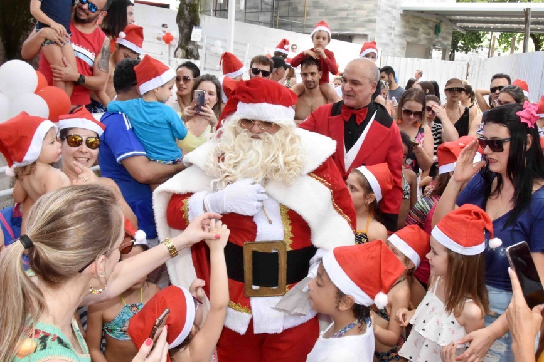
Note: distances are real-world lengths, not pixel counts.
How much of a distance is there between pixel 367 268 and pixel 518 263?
665 mm

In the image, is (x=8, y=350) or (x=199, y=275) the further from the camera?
(x=199, y=275)

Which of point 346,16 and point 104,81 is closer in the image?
point 104,81

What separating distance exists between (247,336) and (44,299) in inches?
46.7

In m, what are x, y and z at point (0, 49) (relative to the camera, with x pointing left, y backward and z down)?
(3.19, -5.53, -1.55)

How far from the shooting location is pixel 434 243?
2.41m

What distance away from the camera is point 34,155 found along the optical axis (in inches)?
96.7

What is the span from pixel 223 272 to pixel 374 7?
19249 mm

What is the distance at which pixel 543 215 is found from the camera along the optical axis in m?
2.37

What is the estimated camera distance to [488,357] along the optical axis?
2.38 m

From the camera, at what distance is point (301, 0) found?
20854 millimetres

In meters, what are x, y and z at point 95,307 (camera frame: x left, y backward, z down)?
(0.94, -2.49, 0.68)

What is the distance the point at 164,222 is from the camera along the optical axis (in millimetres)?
2616

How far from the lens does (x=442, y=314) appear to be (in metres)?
2.39

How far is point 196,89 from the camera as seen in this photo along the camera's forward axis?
4.18 metres

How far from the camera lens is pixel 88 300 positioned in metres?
1.98

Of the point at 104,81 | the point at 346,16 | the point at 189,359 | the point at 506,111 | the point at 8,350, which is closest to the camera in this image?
the point at 8,350

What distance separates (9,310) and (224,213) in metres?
1.08

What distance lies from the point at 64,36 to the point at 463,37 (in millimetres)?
29695

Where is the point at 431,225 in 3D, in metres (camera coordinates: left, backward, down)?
(-1.09, -3.10, 0.30)

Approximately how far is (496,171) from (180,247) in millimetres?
1787

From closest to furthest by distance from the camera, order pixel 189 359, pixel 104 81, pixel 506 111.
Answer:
pixel 189 359
pixel 506 111
pixel 104 81
